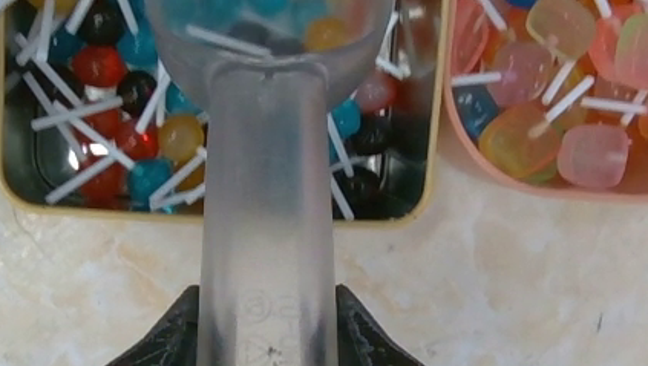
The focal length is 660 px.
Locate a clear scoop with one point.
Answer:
(268, 65)

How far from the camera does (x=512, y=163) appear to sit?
8.26 inches

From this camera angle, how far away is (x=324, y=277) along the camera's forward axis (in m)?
0.120

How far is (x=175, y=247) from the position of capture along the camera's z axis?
0.725ft

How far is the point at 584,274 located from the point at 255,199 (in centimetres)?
17.2

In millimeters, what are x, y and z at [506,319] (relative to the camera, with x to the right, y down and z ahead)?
(67, 51, 248)

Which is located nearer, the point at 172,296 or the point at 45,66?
the point at 45,66

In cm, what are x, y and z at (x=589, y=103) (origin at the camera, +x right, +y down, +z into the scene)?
(8.3, -2.5, 21.3)

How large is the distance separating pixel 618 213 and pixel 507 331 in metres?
0.061

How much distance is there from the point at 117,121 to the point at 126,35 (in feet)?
0.083

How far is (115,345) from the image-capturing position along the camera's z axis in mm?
220

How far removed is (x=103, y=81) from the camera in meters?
0.196

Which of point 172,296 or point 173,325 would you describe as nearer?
point 173,325

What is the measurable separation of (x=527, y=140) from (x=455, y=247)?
5.0cm

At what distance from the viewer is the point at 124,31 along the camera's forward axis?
194 millimetres

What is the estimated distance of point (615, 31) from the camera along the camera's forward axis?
8.06 inches

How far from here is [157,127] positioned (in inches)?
7.84
